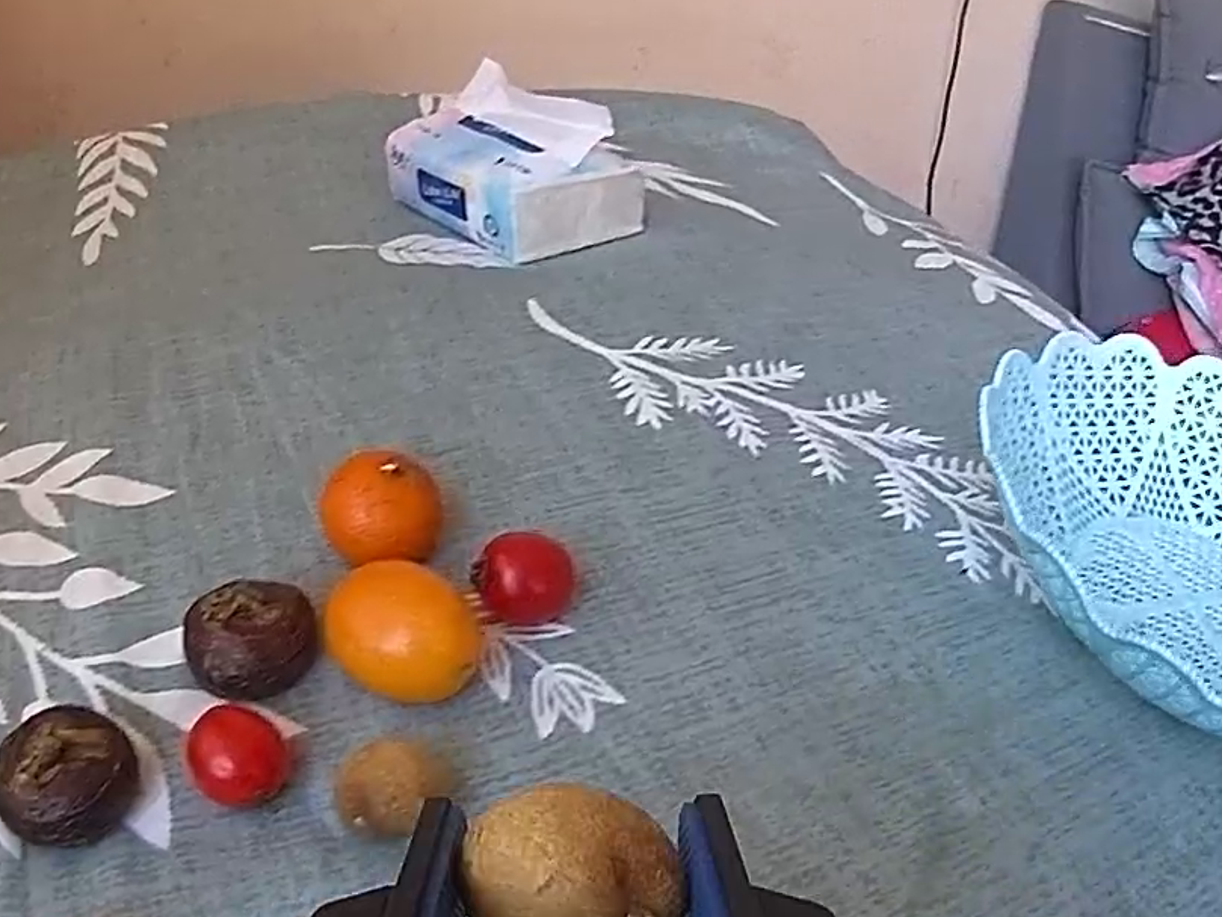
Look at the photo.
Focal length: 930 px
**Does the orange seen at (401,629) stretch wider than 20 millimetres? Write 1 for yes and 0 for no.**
1

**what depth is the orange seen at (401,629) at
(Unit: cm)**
24.4 centimetres

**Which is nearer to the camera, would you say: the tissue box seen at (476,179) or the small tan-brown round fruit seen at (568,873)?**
the small tan-brown round fruit

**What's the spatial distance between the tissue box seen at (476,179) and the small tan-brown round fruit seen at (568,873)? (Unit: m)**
0.421 metres

